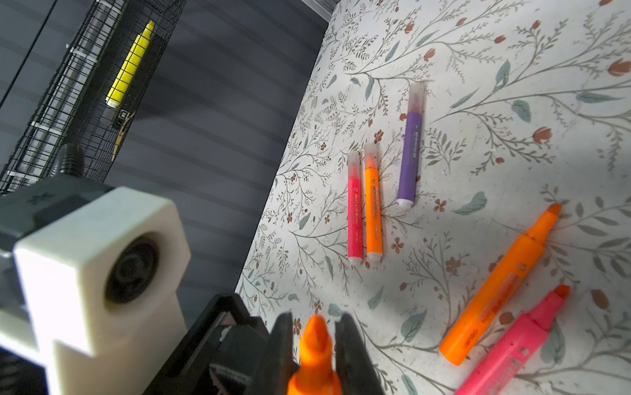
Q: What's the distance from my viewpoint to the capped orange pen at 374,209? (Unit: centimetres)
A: 29.5 centimetres
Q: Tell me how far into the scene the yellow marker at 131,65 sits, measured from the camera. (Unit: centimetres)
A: 36.1 centimetres
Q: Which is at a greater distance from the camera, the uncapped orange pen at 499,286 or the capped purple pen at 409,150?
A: The capped purple pen
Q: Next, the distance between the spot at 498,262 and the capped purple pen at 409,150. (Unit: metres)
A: 0.123 metres
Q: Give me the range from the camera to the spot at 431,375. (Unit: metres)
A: 0.212 metres
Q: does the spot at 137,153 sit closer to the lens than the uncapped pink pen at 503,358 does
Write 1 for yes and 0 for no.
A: 0
